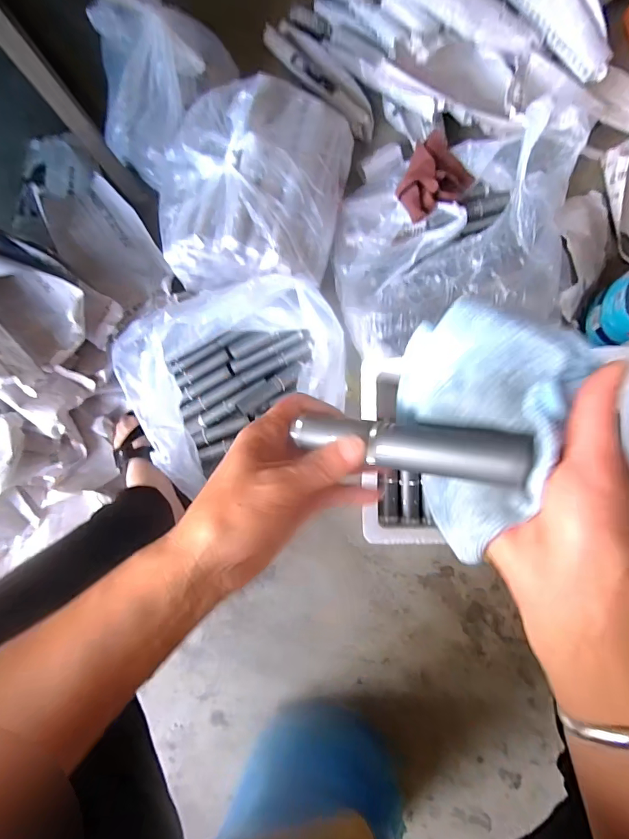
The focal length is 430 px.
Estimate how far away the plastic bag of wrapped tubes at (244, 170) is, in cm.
68.0
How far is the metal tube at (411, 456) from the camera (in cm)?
24.9
